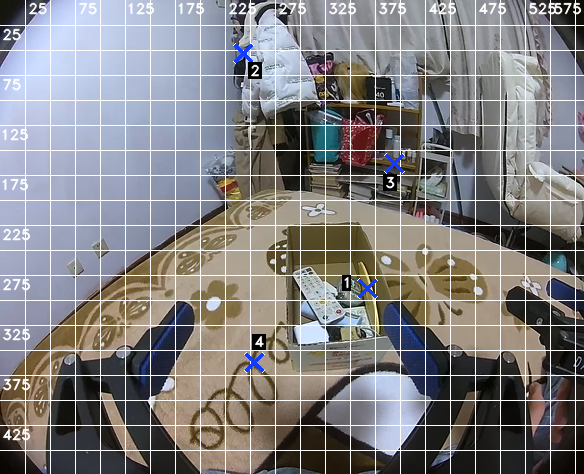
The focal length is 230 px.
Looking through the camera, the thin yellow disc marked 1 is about 14.5 inches away.
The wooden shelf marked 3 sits 44.0 inches from the camera.
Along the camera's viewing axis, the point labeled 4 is 12.4 inches out.
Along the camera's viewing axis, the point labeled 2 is 47.7 inches out.
